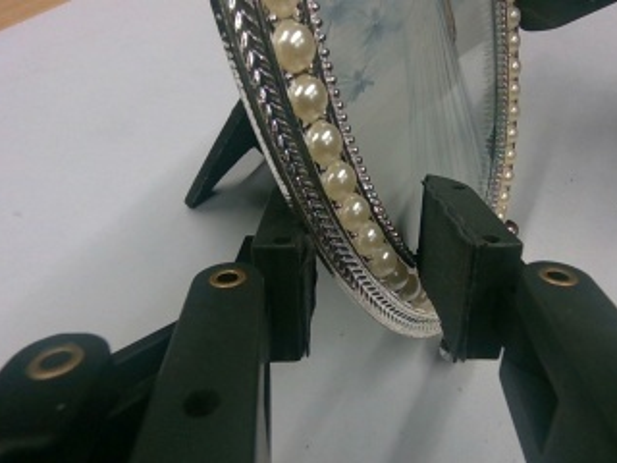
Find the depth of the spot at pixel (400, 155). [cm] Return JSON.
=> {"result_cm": 10}
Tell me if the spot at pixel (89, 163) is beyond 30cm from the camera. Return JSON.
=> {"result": false}
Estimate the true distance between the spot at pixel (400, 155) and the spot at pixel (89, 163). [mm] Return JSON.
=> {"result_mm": 166}
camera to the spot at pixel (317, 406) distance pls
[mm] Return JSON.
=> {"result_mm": 134}
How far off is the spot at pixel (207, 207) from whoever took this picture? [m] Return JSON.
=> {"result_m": 0.19}
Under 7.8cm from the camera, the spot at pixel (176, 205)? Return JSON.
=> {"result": false}
